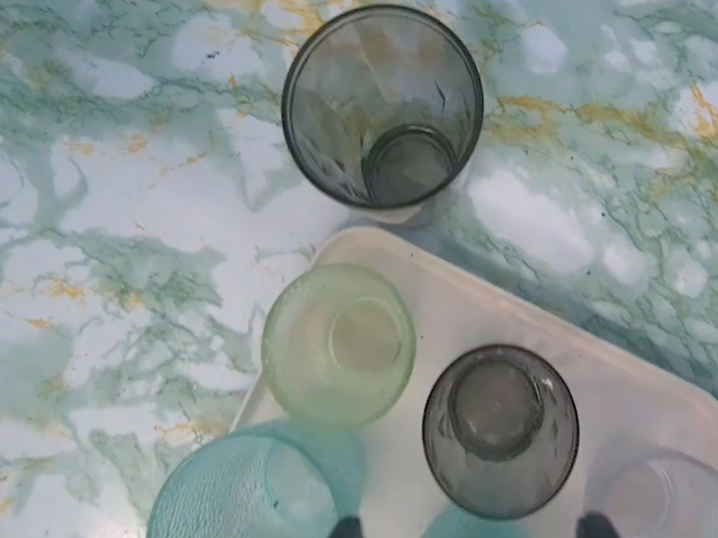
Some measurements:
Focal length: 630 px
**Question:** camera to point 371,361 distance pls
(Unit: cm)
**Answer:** Approximately 30.7cm

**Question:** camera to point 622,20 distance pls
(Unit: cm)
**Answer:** Approximately 37.2cm

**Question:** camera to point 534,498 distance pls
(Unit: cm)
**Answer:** Approximately 29.1cm

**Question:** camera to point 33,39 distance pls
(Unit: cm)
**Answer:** Approximately 44.4cm

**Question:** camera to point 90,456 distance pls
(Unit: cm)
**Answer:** Approximately 41.8cm

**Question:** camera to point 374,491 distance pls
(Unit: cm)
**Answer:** Approximately 38.1cm

